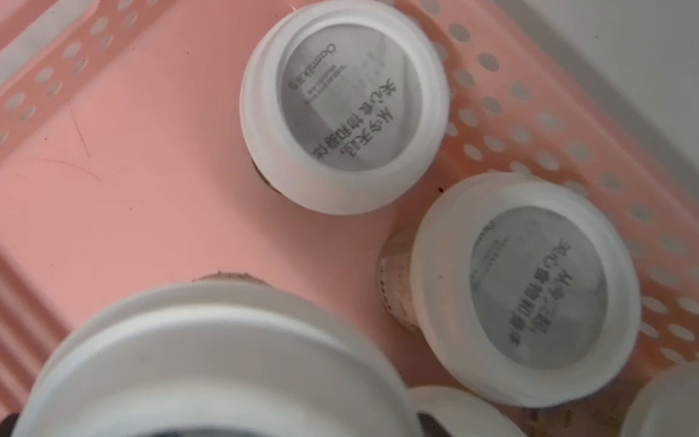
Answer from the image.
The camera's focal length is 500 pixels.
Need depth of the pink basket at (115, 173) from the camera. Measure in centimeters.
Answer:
21.3 centimeters
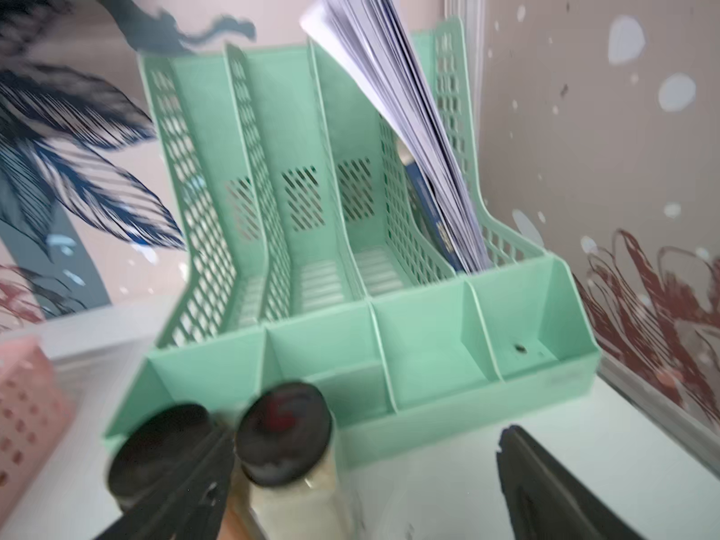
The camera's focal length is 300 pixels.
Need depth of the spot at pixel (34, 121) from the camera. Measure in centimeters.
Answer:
38.7 centimeters
